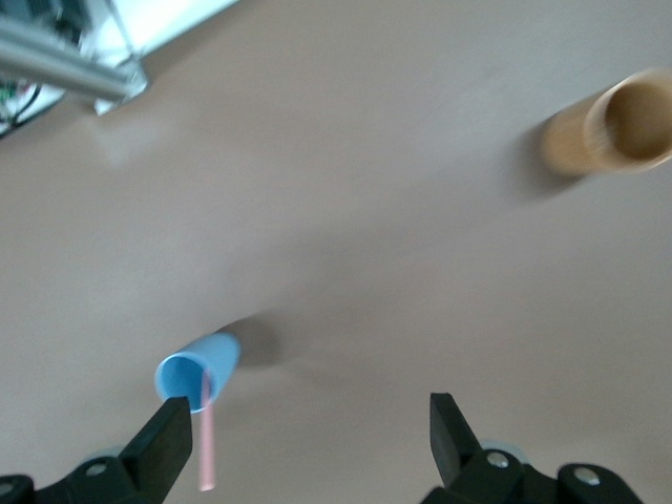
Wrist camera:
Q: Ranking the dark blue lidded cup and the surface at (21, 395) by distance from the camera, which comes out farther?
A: This photo doesn't show any dark blue lidded cup.
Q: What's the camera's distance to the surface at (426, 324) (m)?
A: 0.54 metres
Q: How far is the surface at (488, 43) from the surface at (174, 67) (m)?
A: 0.40 metres
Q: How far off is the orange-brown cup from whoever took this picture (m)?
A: 0.44 metres
